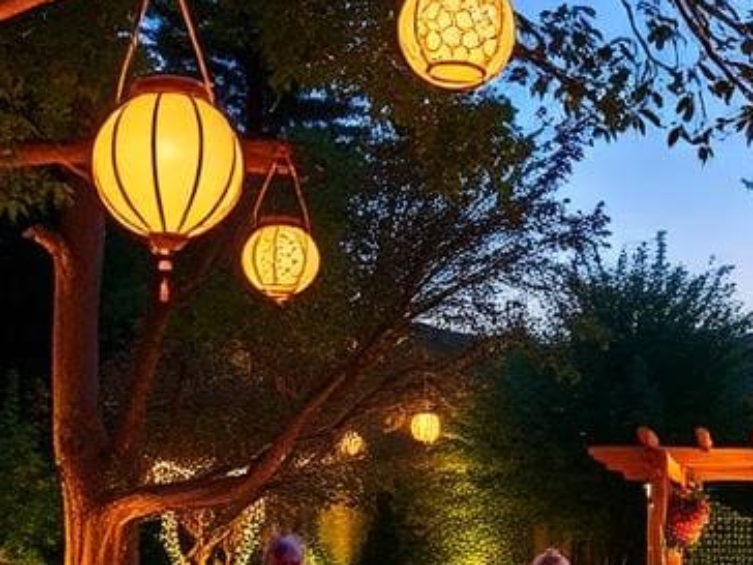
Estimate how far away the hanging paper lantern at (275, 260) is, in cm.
597.7
